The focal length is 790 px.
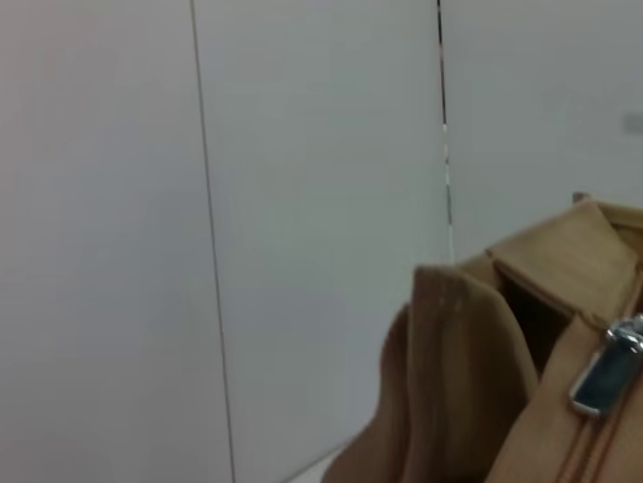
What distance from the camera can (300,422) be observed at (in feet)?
2.415

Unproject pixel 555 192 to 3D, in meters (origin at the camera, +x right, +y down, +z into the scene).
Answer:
(0.248, -0.053, 0.855)

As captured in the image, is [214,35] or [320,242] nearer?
[214,35]

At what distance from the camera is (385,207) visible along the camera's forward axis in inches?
32.36

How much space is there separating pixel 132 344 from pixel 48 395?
7.3cm

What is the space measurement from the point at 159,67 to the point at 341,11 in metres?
0.246

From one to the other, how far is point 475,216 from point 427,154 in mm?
93

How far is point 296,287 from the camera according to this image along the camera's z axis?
28.19 inches

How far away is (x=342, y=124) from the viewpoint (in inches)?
29.53

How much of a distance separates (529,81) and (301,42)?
0.287m

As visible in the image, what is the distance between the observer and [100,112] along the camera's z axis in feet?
1.743

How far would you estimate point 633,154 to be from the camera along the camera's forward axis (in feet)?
2.660

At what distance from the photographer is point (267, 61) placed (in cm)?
65.7

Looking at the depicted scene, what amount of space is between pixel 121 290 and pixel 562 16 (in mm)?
540

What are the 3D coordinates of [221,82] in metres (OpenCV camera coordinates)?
(-0.077, -0.123, 0.611)

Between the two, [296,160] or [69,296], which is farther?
[296,160]

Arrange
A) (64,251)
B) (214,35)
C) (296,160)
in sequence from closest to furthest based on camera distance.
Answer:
(64,251), (214,35), (296,160)

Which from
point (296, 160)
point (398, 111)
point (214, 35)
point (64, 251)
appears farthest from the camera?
point (398, 111)

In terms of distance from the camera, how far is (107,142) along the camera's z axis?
0.538 m

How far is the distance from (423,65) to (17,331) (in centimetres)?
54.0

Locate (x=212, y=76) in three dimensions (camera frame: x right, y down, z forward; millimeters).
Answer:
(-83, -126, 602)

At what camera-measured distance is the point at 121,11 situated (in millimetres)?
531
